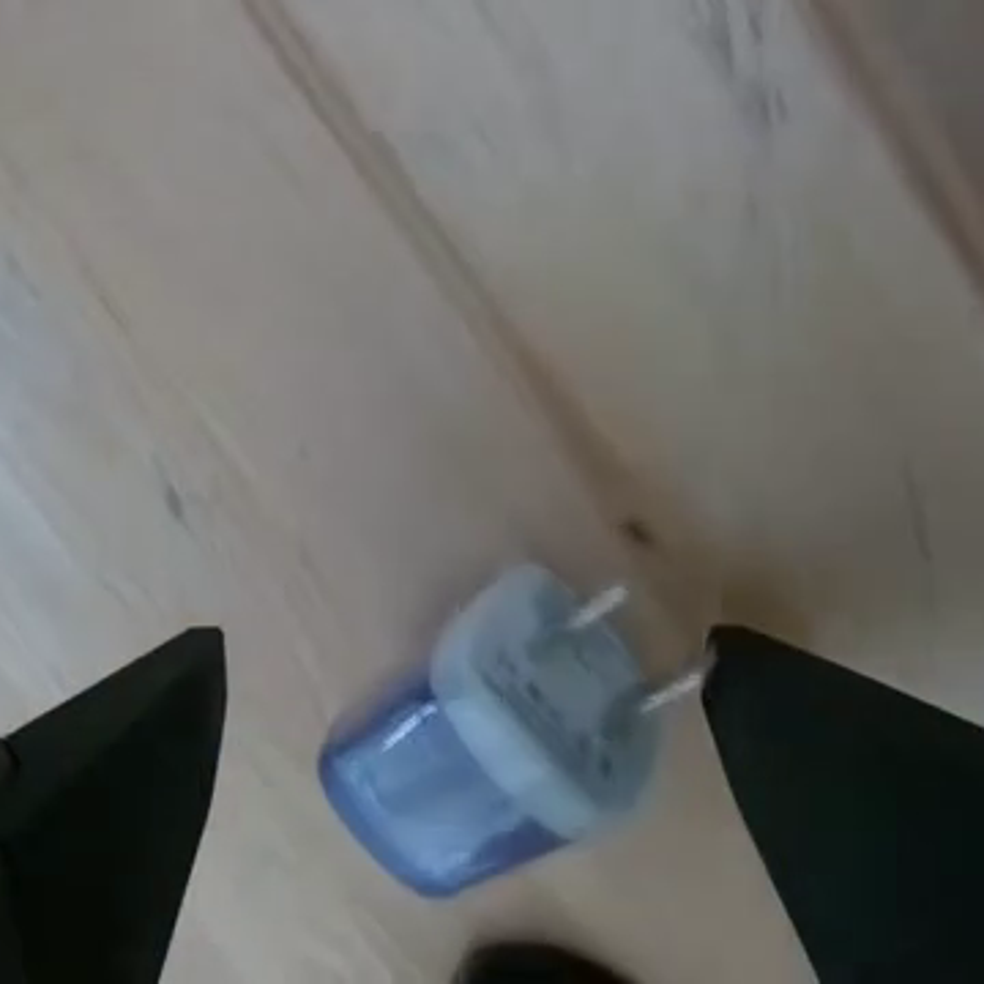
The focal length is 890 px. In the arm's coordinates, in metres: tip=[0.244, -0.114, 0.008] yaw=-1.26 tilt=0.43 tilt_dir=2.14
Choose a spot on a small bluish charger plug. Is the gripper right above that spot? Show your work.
Small bluish charger plug: pixel (496, 736)
Going straight down, the gripper lands at: (460, 656)
Gap right in the picture ≈ 0.009 m
Gap up in the picture ≈ 0.001 m
Picture right, in the arm's axes = (cos(yaw), sin(yaw)) = (cos(-1.26), sin(-1.26)) = (0.306, -0.952)
Picture up, in the arm's axes = (-sin(yaw), cos(yaw)) = (0.952, 0.306)
Move = gap right × picture right + gap up × picture up = 0.009 × (0.306, -0.952) + 0.001 × (0.952, 0.306) = (0.004, -0.008) m
New position = tip + move = (0.244, -0.114) + (0.004, -0.008) = (0.248, -0.122) m
Distance to move = √(0.004² + (-0.008)²) = 0.009 m
Lined up (within 0.02 m)? 0.009 < 0.02, so yes
